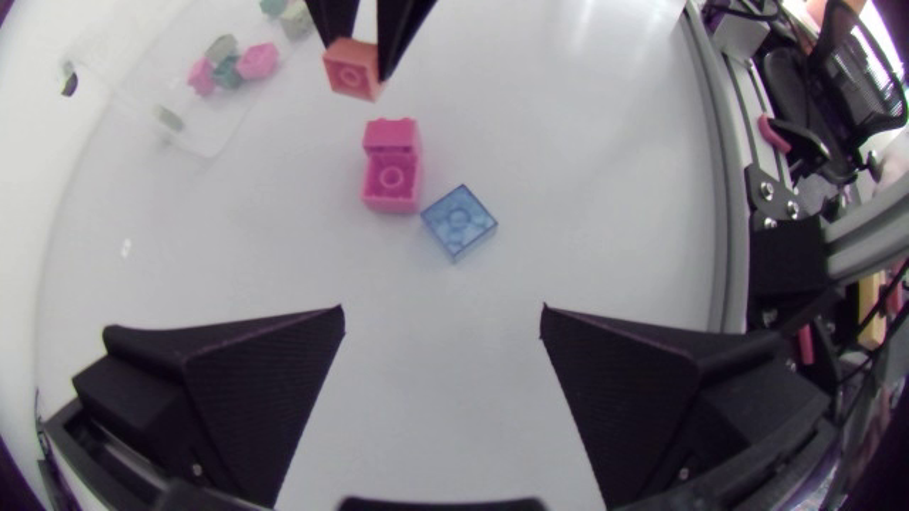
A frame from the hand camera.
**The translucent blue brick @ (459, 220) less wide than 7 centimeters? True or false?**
True

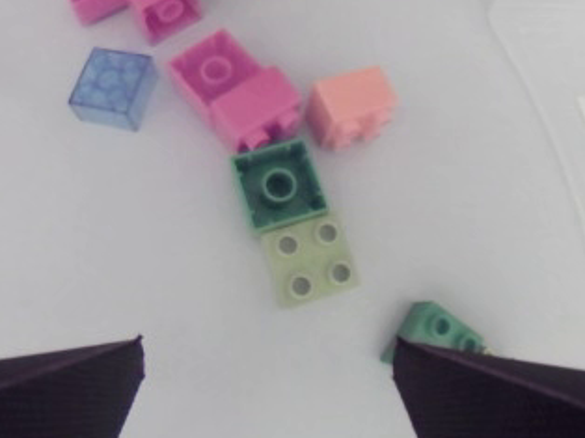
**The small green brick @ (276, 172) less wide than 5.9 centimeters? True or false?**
True

